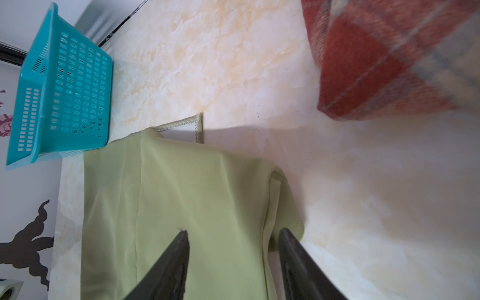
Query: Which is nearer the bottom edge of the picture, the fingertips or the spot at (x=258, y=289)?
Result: the spot at (x=258, y=289)
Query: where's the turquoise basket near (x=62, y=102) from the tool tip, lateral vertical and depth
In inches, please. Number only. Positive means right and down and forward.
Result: -11.3, -0.7, 8.9
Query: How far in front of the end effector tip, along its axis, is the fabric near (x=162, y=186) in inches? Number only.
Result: 4.8
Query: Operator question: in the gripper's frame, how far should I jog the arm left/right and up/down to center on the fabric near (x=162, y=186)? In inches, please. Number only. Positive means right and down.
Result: -3.8, 2.6
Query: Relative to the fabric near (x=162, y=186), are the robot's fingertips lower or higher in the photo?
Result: lower
